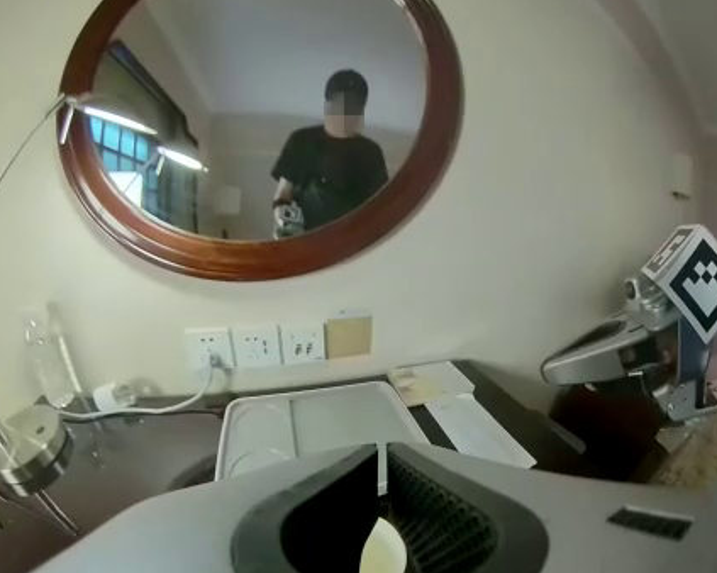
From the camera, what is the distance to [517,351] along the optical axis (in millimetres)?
733

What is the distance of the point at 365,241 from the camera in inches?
19.35

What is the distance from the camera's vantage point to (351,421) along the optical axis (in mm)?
415

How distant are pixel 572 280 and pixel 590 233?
0.637 feet

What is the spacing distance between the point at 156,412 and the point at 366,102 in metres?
0.716

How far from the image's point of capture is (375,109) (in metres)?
0.448

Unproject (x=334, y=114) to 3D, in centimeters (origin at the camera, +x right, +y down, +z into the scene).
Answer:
(-4.8, -31.7, 43.2)

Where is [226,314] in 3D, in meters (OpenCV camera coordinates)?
(-0.257, 0.050, 0.470)

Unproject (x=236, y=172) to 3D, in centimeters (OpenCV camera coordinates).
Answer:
(-21.1, -19.9, 41.2)

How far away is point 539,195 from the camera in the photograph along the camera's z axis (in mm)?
605

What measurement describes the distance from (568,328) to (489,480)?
3.564 feet

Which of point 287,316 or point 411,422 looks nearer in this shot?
point 411,422

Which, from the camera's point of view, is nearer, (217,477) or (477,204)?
(217,477)

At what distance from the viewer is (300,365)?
1.757ft

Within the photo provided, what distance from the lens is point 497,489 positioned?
5.6 centimetres

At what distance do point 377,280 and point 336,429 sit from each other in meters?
0.306

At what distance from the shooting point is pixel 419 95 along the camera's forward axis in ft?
1.519

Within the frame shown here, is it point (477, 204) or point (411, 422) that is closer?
point (411, 422)

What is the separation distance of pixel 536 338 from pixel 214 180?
996 mm

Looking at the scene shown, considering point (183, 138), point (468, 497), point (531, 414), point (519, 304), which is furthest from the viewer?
point (519, 304)

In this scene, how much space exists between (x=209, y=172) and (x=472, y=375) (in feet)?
2.329

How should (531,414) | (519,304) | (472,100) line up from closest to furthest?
(531,414)
(472,100)
(519,304)

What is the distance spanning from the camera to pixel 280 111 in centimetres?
40.5
